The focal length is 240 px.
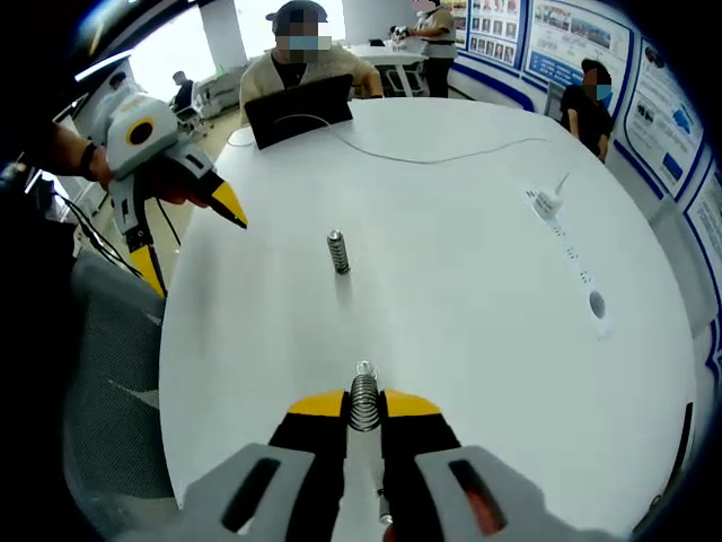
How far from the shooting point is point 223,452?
162mm

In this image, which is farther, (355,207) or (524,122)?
(524,122)

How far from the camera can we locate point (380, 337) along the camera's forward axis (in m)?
0.220

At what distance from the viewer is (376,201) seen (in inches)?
12.22

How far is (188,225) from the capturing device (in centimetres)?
32.6

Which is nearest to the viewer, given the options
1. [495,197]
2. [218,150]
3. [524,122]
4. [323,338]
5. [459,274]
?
[323,338]

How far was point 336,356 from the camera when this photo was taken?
21.3 cm

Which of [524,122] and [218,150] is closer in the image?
[524,122]

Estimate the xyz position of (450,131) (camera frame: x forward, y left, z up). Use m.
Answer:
(0.419, -0.184, 0.322)

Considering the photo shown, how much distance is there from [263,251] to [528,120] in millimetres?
858

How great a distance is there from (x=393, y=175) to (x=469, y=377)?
296 mm

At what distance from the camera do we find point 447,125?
43.5 centimetres

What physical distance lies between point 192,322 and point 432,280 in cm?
29.2

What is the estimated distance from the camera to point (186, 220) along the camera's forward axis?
4.931 ft

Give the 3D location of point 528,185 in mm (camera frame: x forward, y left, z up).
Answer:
(326, -290, 168)

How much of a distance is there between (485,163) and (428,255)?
0.255 meters

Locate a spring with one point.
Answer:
[361, 398]

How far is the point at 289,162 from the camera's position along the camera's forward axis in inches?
15.04
